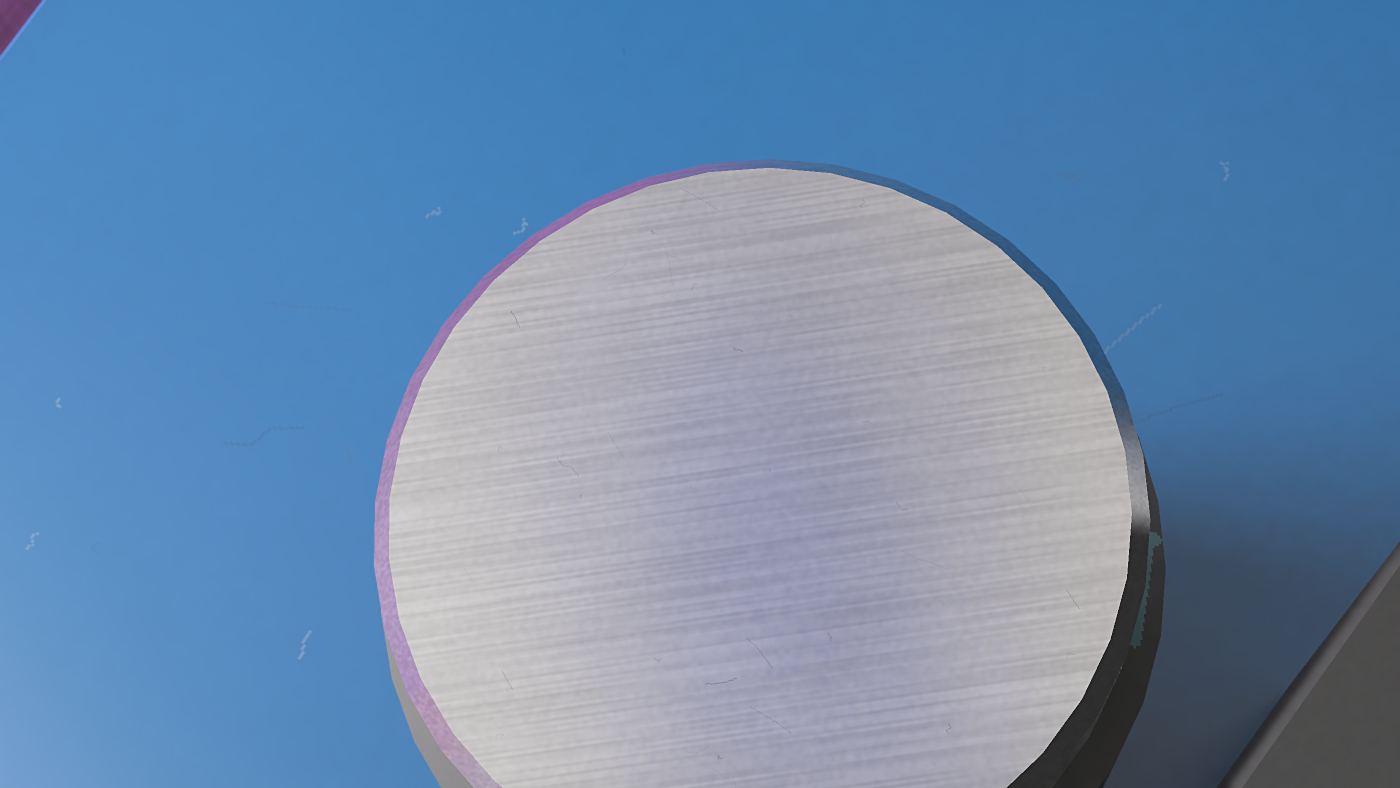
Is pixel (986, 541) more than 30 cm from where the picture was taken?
No.
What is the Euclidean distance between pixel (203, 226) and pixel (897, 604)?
~19.8 cm.
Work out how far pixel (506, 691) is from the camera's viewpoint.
~21.6 cm.
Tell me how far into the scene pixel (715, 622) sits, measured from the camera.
~21.7 cm.
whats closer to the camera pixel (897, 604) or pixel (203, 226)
Pixel (897, 604).
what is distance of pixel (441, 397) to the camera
~22.7 cm.
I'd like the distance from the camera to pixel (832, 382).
~22.4 cm.
